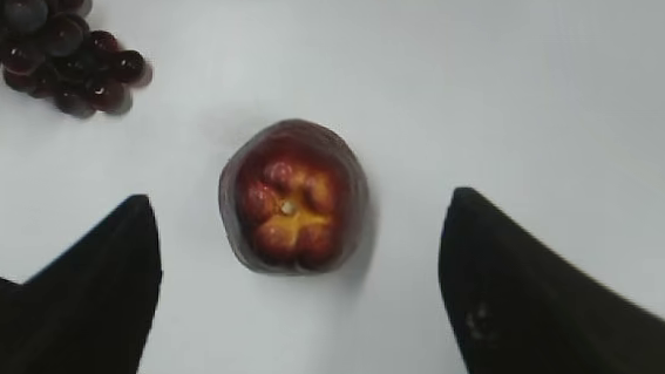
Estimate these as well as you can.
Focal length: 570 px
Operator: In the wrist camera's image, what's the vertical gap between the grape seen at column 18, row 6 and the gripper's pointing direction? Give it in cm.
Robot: up 1.6 cm
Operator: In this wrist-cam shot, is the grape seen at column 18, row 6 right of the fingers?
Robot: no
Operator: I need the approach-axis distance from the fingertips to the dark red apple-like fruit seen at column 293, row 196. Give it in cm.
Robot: 9.0 cm
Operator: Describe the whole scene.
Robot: A dark red, apple-like fruit with yellow-orange patches on its lobed end sits on a plain white surface between two black gripper fingers. A bunch of dark purple-red grapes is partly visible in the top left corner.
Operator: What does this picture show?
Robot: It shows a gripper's two black fingers on either side of a dark red, lobed fruit on a white surface, with some dark grapes at the upper left.
